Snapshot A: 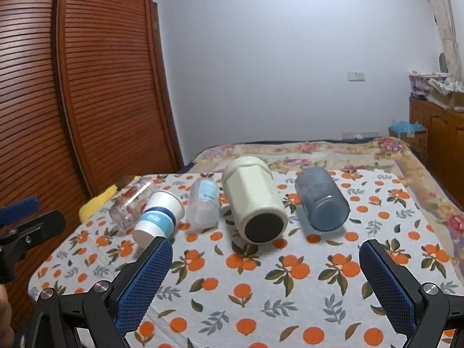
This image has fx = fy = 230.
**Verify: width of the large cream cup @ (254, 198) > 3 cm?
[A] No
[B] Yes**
B

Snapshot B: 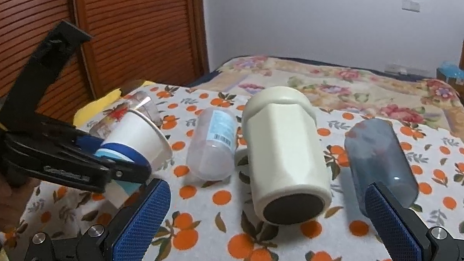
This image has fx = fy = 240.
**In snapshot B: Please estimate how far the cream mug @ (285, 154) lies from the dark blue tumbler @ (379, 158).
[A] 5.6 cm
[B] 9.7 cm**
B

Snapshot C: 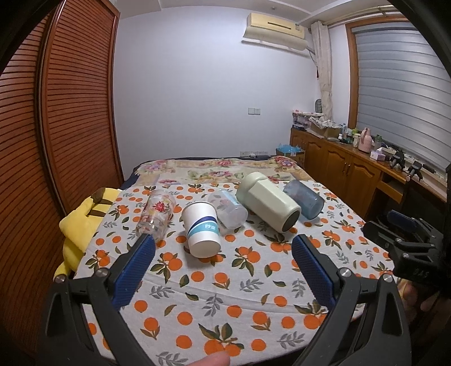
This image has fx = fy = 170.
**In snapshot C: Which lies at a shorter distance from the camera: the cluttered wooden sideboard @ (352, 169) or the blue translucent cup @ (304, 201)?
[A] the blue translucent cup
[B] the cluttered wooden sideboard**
A

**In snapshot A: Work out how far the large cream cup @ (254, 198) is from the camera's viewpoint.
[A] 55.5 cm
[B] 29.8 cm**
B

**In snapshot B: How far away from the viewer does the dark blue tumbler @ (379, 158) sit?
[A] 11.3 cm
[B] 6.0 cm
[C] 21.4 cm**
C

